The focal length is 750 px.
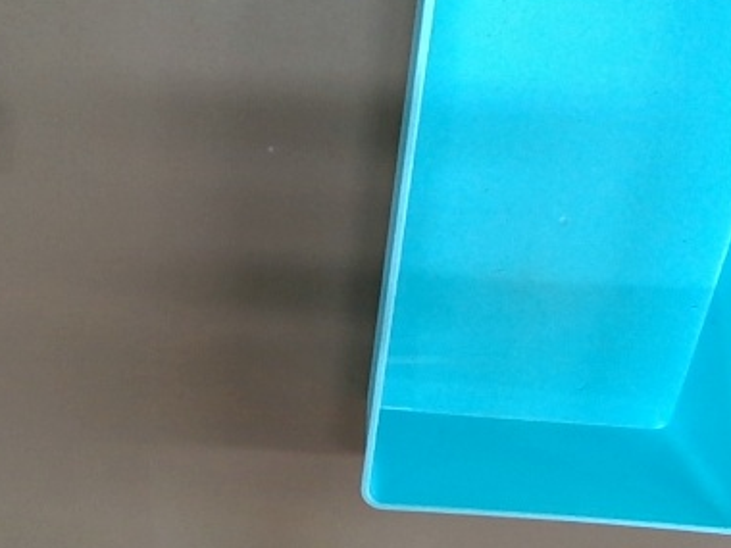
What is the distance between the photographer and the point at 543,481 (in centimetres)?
48.7

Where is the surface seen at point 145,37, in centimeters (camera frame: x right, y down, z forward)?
(-13.2, -14.1, 43.9)

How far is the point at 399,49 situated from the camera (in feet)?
1.479

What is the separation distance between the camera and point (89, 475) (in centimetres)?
54.8

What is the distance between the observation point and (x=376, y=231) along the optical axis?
19.32 inches

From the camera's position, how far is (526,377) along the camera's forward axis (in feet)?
1.763

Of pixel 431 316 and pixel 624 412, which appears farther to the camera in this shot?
pixel 624 412

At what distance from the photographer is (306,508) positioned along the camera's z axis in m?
0.568

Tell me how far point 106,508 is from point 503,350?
0.327 metres

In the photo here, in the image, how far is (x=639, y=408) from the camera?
551 mm

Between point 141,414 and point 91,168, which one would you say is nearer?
point 91,168

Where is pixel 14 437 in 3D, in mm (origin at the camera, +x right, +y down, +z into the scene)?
(-265, 123, 532)

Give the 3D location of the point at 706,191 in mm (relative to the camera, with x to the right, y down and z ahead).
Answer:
(214, -51, 495)

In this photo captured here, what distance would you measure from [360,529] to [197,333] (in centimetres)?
20.8

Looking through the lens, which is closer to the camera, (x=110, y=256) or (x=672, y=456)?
(x=110, y=256)

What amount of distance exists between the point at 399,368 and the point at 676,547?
0.275m

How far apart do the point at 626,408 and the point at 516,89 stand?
245 mm

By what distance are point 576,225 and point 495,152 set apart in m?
0.074

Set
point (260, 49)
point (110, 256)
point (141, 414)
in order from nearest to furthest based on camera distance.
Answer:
point (260, 49), point (110, 256), point (141, 414)

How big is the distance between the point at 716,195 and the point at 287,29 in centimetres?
28.8

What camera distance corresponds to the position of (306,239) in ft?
1.608

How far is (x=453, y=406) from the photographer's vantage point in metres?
0.542

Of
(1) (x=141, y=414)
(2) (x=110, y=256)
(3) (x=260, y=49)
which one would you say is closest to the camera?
(3) (x=260, y=49)
